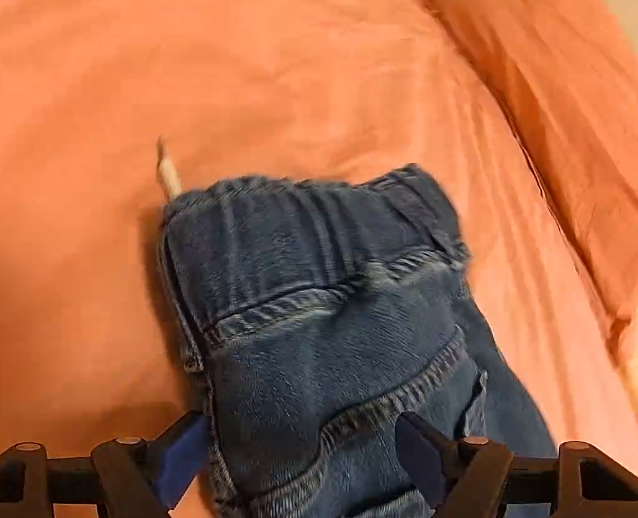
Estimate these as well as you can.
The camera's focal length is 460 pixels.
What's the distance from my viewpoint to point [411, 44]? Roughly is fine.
Around 0.51 m.
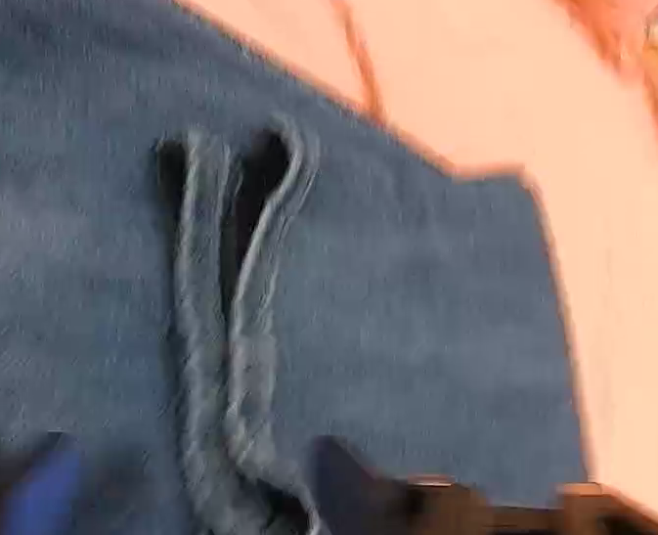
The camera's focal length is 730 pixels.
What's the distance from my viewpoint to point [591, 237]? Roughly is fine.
Around 0.57 m.
